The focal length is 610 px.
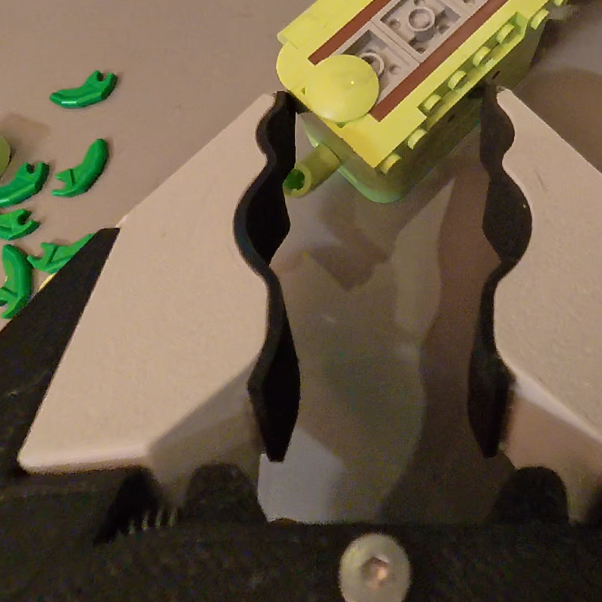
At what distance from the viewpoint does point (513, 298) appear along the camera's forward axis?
8.0cm

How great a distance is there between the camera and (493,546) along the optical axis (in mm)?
56

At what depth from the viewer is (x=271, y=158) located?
0.106 metres

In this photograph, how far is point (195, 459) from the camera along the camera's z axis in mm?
73

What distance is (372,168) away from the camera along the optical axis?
12.5 centimetres

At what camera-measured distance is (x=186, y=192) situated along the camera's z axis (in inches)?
4.01

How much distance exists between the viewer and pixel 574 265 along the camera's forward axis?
0.271 ft

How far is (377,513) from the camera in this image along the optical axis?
6.09 inches
